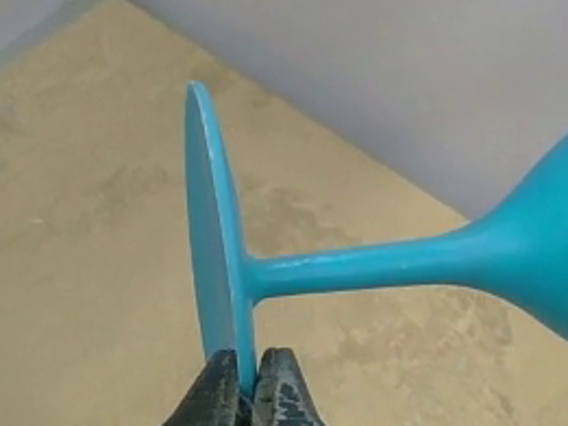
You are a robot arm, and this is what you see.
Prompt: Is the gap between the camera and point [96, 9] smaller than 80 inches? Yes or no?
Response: Yes

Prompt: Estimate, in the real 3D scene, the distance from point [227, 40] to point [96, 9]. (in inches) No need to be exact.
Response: ~6 inches

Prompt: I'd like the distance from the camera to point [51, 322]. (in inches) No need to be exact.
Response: ~26 inches

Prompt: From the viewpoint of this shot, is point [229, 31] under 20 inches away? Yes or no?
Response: No

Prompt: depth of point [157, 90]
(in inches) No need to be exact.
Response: ~33 inches

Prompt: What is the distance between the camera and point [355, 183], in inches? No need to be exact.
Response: ~33 inches

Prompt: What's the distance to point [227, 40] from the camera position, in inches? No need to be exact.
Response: ~36 inches

